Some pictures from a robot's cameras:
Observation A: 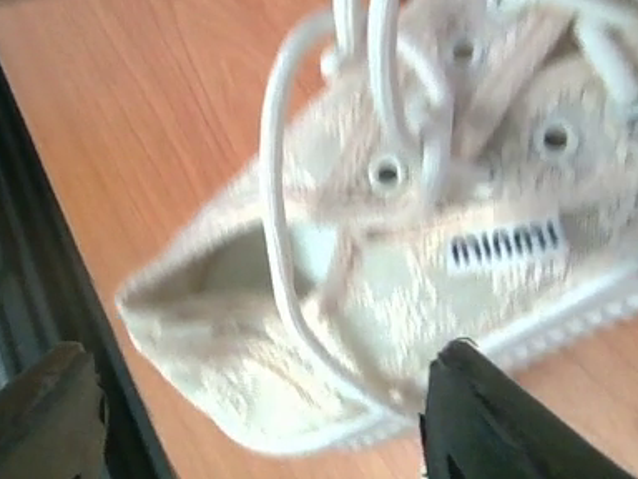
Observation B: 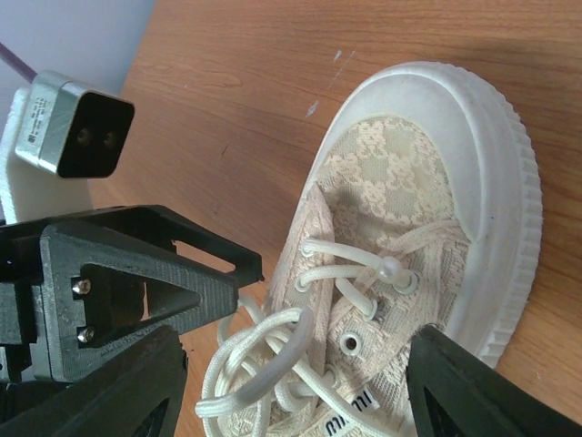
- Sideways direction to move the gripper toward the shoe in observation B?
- right
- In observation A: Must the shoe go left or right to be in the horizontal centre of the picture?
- left
